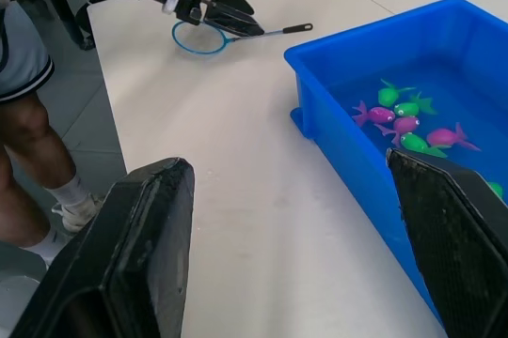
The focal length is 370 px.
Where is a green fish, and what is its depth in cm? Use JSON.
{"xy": [417, 142], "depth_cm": 30.8}
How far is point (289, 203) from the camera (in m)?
0.32
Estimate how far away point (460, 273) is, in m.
0.07
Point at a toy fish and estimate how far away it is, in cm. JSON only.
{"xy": [404, 125], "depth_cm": 32.3}
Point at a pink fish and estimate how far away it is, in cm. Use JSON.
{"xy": [441, 136], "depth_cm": 31.2}
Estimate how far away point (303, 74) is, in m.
0.30
